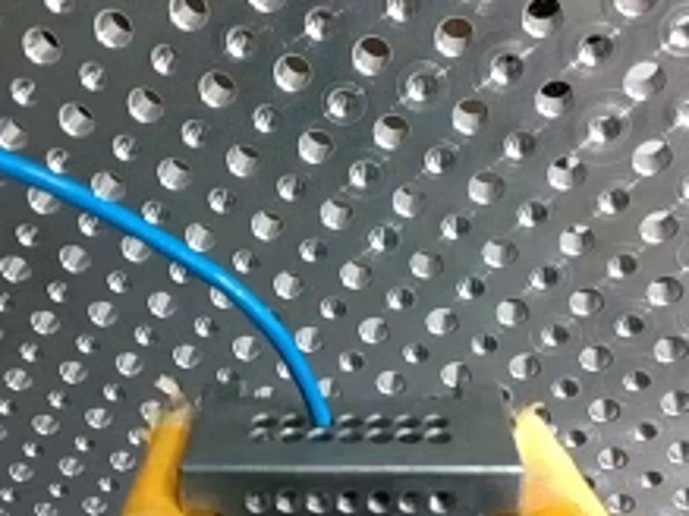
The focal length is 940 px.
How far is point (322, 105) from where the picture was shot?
239 millimetres

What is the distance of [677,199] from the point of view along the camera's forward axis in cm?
23.9

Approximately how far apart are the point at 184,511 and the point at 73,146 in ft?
0.53

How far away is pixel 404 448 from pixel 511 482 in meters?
0.01

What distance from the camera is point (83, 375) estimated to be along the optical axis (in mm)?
304

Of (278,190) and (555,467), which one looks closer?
(555,467)

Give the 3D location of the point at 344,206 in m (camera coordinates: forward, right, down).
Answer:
(0.259, 0.000, -0.014)

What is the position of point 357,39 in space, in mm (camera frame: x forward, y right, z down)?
(228, 3, -52)

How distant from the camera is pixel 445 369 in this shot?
0.919ft

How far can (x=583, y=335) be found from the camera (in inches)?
10.46

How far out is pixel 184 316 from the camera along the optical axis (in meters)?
0.28

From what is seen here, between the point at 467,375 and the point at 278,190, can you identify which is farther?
the point at 467,375

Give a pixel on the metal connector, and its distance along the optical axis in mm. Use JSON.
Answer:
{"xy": [350, 464], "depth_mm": 112}

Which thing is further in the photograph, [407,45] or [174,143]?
[174,143]

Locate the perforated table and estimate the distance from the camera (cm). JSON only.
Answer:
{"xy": [684, 155], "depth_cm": 23.3}

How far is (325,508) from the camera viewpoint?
0.11 metres

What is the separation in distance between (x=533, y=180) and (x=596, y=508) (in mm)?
138

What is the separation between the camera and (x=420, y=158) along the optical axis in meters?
0.24

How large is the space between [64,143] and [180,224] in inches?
1.47
